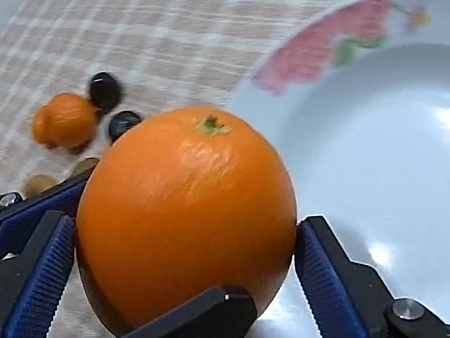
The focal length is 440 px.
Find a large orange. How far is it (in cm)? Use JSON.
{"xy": [177, 173], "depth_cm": 10.0}
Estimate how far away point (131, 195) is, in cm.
10.1
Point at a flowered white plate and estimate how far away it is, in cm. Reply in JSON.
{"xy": [424, 159], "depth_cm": 16.5}
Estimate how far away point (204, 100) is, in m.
0.260
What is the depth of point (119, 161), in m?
0.109
